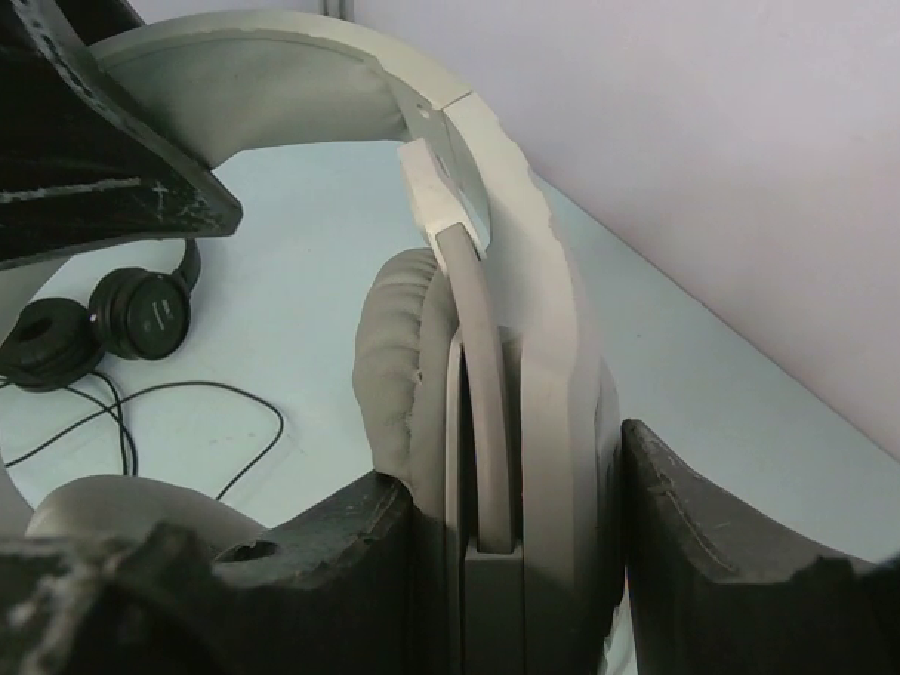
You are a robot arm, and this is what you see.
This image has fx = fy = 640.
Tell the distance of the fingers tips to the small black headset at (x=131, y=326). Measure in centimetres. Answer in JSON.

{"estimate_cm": 42.3}

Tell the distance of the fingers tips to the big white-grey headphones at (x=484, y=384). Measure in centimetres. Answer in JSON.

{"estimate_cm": 4.9}

